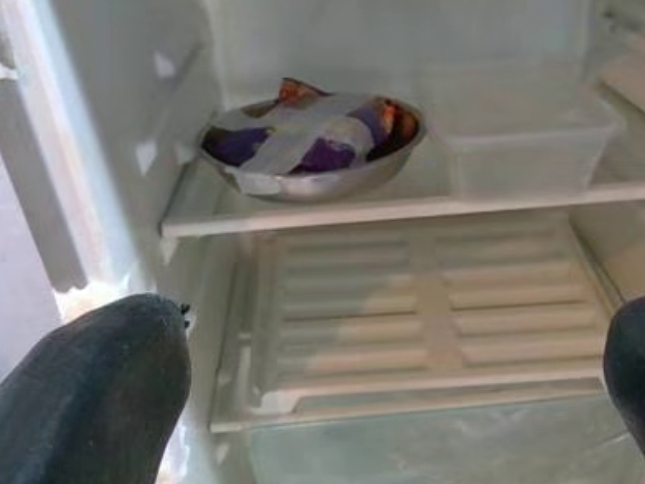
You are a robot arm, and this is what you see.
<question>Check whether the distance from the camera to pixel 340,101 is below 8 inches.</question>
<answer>No.</answer>
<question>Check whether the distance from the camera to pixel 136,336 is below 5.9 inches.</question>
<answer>Yes.</answer>
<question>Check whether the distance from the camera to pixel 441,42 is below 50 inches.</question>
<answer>Yes.</answer>
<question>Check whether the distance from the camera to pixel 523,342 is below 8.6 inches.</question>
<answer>No.</answer>
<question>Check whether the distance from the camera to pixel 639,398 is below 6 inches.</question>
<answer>Yes.</answer>
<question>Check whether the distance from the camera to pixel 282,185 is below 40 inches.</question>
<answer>Yes.</answer>
